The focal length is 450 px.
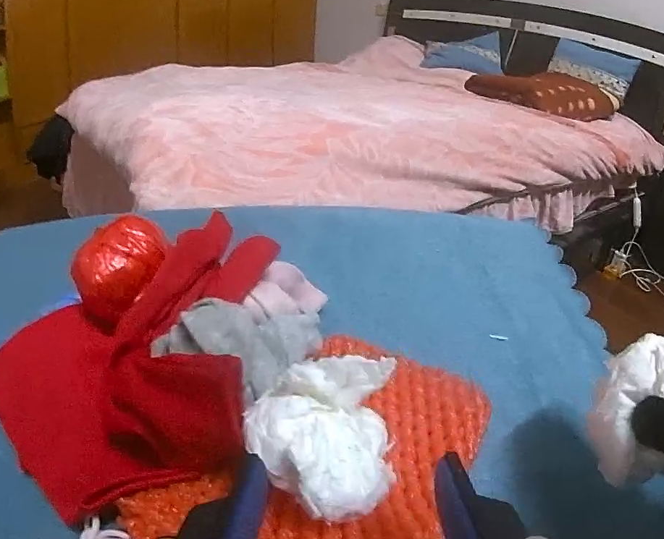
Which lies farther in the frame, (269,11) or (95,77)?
(269,11)

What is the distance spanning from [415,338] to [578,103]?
61.16 inches

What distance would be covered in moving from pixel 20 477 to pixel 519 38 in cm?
250.9

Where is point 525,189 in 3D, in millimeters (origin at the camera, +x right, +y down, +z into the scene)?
(393, -178, 849)

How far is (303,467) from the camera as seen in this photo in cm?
10.8

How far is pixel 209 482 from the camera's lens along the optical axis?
144mm

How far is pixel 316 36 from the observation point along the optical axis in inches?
129.00

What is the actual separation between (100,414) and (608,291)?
1553mm

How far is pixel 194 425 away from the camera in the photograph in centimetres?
13.7

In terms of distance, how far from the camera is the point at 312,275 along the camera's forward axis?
31.5 centimetres

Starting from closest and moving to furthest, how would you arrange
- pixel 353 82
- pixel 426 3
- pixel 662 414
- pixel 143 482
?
1. pixel 662 414
2. pixel 143 482
3. pixel 353 82
4. pixel 426 3

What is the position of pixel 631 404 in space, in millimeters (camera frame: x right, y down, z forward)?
(110, 45, 131)

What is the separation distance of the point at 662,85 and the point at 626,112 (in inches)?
9.55

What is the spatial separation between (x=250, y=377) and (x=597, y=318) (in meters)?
1.308

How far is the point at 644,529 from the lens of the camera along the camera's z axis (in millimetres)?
139

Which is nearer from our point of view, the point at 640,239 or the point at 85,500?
the point at 85,500

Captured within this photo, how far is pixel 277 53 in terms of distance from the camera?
3.179 meters

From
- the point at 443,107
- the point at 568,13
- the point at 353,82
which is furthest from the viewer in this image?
the point at 568,13

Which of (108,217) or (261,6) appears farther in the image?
(261,6)

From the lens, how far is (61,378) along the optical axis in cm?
16.5

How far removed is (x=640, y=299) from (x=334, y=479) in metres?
1.595

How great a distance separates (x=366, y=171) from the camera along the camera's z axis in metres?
0.642

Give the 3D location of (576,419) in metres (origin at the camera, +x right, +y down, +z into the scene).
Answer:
(0.131, 0.075, 0.201)
